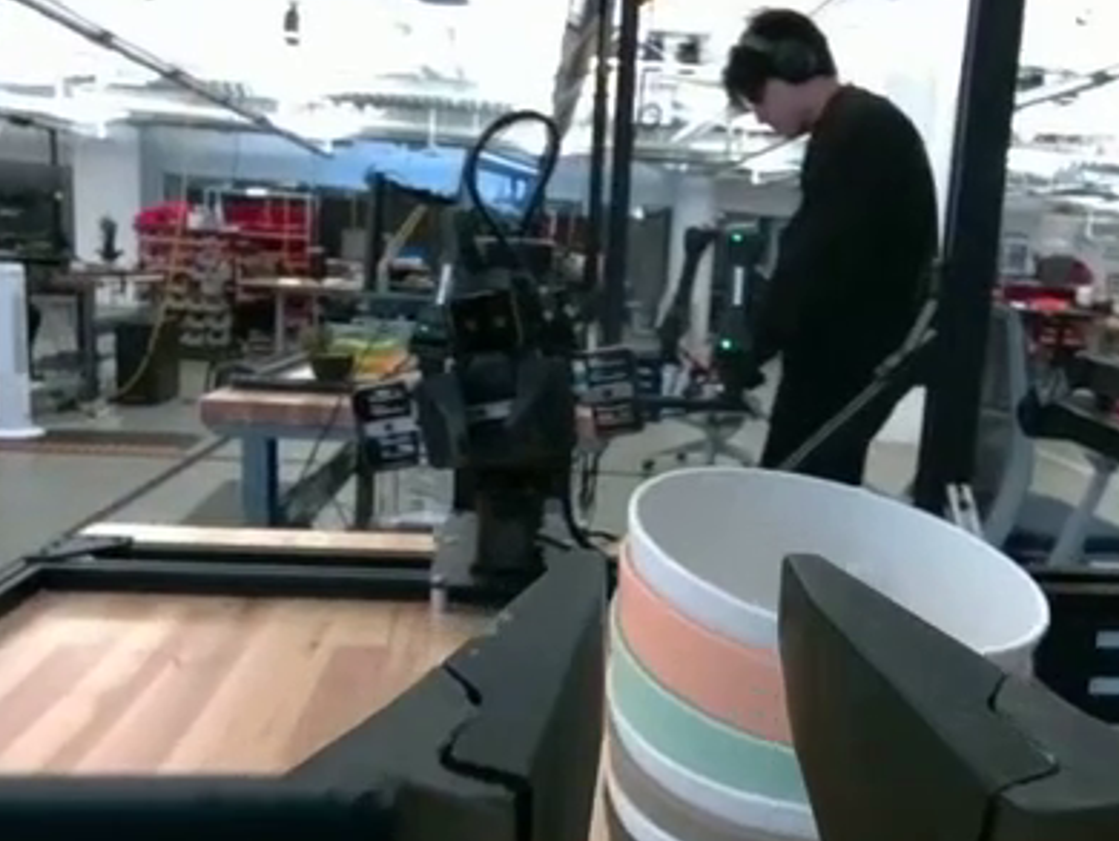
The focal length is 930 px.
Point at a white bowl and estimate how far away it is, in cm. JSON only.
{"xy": [721, 518], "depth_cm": 39.2}
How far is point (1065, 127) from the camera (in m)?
5.043
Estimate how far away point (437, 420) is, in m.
0.613
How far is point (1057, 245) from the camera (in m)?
5.238
